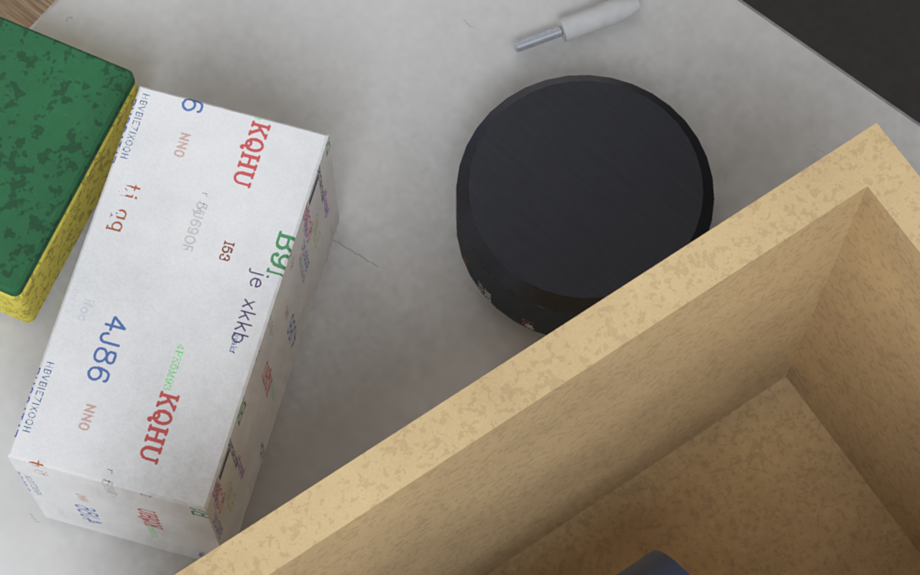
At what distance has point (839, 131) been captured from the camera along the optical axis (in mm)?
831

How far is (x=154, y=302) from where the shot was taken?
730 mm

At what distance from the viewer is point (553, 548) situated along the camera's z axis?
778 mm

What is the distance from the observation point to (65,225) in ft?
2.61

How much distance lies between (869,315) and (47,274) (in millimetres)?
276

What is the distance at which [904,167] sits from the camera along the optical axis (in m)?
0.64

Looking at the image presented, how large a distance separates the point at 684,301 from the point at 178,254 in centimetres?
18.1

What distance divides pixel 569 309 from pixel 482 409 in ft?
0.53

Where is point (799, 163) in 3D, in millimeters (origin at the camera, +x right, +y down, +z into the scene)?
(117, -43, 827)

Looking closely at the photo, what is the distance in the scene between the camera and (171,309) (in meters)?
0.73

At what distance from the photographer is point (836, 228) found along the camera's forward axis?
66.1 centimetres

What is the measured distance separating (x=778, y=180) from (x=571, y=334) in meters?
0.22

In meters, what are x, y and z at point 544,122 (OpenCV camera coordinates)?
(0.028, -0.055, 0.794)

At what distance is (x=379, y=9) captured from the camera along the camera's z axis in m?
0.85

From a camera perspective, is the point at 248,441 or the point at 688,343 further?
the point at 248,441

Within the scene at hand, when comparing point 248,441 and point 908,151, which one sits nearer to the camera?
point 248,441

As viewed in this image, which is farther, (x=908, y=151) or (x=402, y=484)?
(x=908, y=151)
